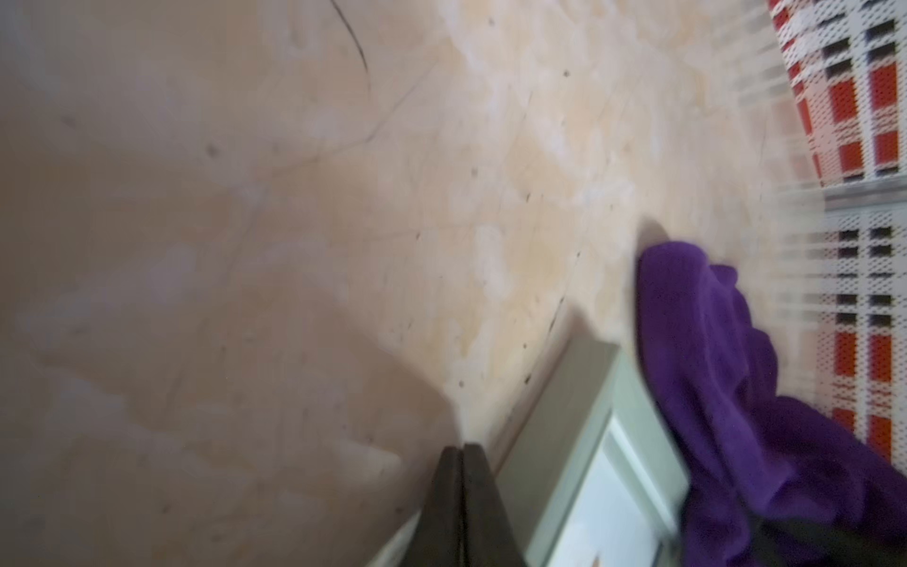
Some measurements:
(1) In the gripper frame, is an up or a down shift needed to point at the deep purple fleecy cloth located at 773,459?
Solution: down
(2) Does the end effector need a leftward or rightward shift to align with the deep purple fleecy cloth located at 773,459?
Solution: right
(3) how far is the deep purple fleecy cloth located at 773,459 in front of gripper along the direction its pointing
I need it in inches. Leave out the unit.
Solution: 1.1
